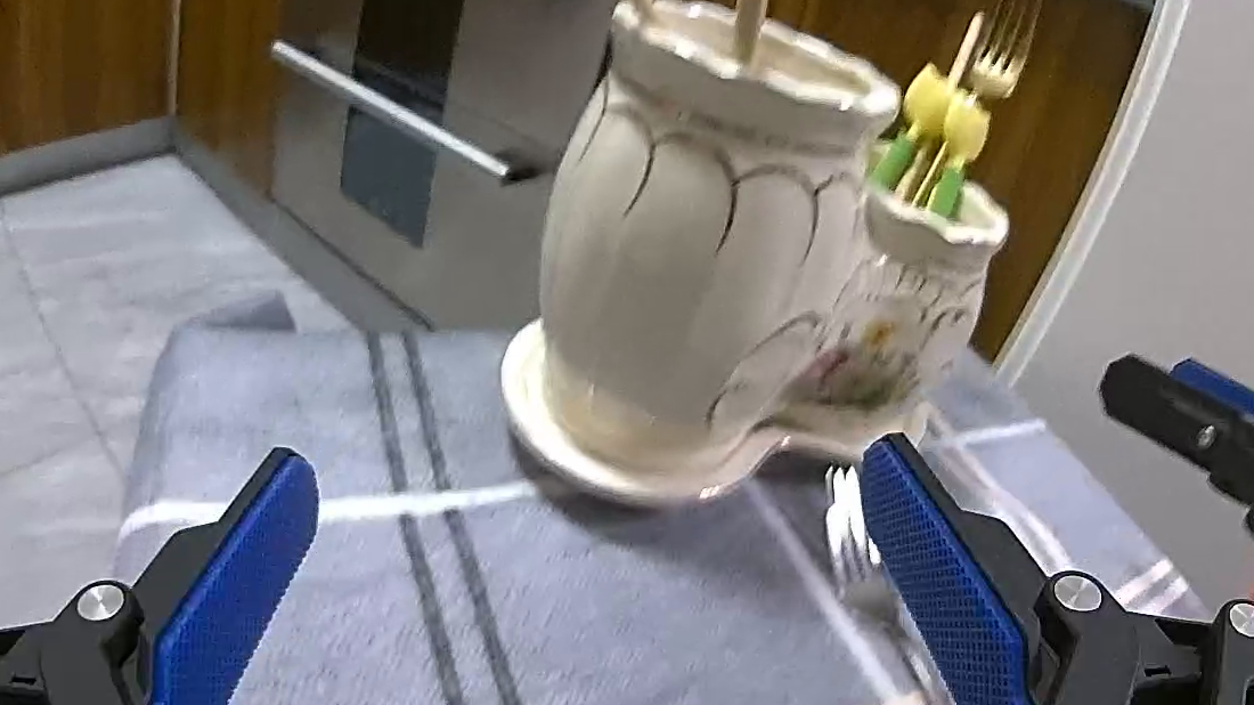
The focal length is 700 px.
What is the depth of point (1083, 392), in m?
0.363
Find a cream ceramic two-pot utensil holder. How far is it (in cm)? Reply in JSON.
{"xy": [701, 252], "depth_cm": 17.5}
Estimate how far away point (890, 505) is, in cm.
10.1
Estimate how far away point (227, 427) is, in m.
0.214
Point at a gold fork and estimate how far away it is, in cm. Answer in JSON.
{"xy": [999, 67], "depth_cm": 27.2}
